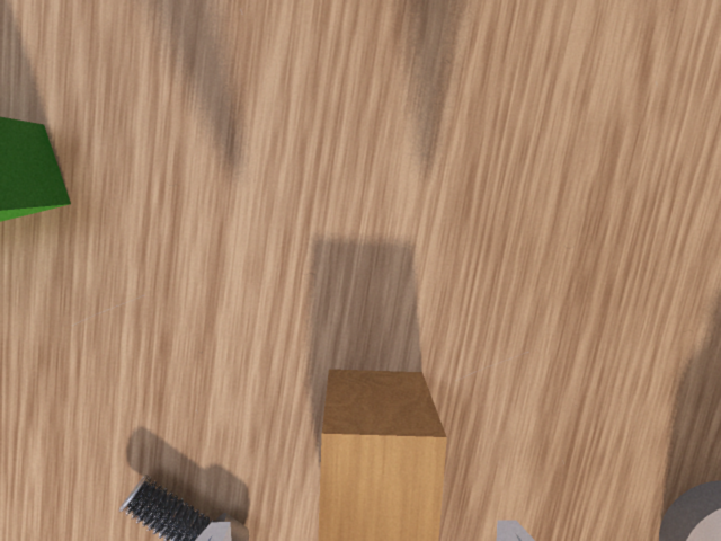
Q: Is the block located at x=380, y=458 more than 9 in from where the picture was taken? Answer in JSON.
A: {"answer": false}
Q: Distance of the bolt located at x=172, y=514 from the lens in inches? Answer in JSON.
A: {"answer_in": 7.7}
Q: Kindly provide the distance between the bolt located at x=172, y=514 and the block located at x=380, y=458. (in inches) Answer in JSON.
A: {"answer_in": 3.8}
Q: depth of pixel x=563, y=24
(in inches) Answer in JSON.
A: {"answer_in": 7.2}
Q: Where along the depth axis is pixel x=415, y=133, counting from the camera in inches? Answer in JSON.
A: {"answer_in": 7.5}
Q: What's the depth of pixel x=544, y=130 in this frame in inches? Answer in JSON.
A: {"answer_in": 7.5}
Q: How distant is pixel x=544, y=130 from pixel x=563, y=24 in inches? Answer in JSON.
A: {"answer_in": 1.5}
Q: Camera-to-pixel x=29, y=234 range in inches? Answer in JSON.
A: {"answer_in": 7.6}
